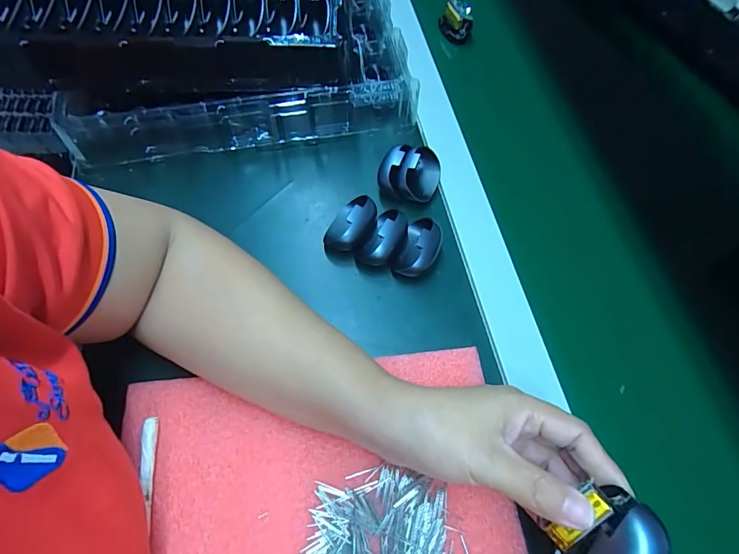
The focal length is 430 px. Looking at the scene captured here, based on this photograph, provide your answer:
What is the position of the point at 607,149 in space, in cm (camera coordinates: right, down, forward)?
(38.0, -20.3, 68.7)

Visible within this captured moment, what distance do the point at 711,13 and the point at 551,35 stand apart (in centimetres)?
23.5

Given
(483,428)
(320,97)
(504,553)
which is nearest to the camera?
(483,428)

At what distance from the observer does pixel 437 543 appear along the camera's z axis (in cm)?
27.4

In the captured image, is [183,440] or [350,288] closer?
[183,440]

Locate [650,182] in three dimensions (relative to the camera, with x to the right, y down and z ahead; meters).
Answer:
(0.430, -0.145, 0.660)

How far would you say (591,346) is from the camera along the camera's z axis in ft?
2.56

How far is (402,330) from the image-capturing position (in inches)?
13.88

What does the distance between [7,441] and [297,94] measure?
33.6 centimetres

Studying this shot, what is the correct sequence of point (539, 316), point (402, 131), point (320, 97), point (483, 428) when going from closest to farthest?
point (483, 428) → point (320, 97) → point (402, 131) → point (539, 316)

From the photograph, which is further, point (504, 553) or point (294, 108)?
point (294, 108)

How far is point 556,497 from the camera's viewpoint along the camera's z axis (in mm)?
225

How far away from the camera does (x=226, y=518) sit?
0.28m

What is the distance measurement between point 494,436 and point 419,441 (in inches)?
1.68

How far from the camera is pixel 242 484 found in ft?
0.94

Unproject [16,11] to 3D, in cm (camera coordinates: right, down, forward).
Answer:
(-33.6, -25.3, 41.1)

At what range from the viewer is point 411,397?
0.850ft

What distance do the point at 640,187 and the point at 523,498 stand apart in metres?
0.61

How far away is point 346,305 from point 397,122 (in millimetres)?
205

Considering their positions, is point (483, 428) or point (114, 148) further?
point (114, 148)

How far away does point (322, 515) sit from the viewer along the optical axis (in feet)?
0.92

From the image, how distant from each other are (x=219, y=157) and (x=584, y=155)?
1.954 feet

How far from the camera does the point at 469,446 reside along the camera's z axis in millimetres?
239
